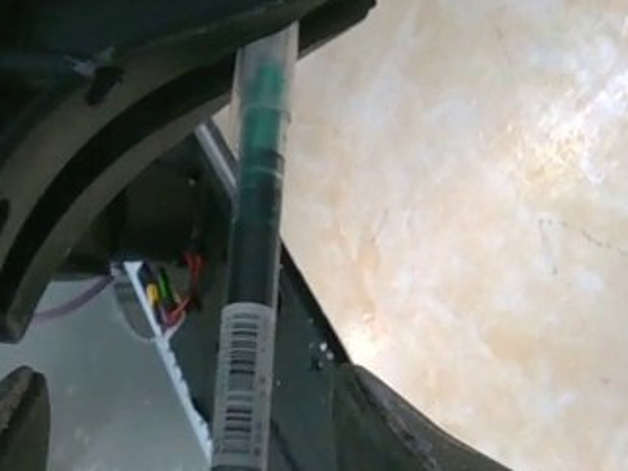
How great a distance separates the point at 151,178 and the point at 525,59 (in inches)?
9.13

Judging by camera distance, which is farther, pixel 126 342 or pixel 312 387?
pixel 126 342

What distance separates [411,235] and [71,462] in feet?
1.219

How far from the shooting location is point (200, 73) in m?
0.188

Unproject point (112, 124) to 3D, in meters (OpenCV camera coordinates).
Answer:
(-0.044, -0.024, 0.180)

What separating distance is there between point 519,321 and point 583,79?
4.06 inches

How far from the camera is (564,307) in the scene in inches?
14.17

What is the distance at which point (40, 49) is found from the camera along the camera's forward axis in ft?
0.498

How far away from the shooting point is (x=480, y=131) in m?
0.389

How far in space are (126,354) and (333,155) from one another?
234mm

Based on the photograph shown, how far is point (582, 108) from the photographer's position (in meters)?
0.356

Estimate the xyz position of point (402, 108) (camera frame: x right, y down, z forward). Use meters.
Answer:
(0.041, -0.061, 0.421)

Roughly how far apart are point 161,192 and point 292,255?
9.2 cm

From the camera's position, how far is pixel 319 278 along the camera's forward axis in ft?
1.506

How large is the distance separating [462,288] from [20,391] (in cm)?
29.3

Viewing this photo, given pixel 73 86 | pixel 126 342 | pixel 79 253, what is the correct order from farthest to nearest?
pixel 126 342 > pixel 79 253 > pixel 73 86

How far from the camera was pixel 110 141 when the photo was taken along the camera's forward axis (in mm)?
180

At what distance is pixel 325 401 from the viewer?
0.452 m

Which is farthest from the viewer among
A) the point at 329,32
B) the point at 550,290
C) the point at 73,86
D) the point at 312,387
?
the point at 312,387

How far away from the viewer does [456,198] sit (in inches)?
15.65

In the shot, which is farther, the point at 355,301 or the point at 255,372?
the point at 355,301

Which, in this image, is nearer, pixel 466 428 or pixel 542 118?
pixel 542 118

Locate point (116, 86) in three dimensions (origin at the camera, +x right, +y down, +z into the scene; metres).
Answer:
(-0.037, -0.028, 0.156)
